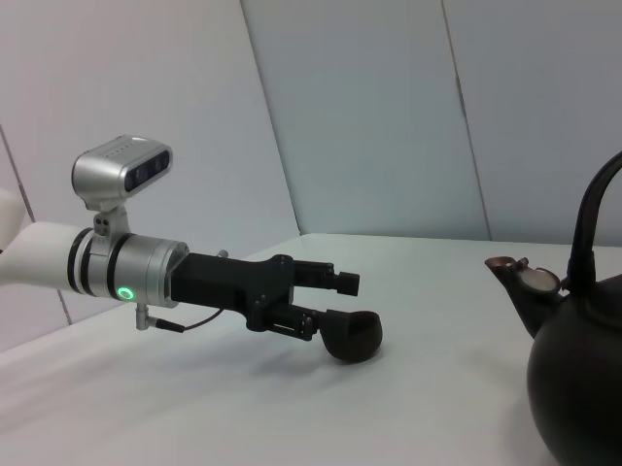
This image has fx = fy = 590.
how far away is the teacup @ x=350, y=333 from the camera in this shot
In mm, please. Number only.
462

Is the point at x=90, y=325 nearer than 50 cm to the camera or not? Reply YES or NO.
NO

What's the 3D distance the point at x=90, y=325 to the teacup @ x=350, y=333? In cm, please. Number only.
46.9

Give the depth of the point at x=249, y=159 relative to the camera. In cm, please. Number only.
97.3

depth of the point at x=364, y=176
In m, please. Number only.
0.878

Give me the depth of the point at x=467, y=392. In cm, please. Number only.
39.3

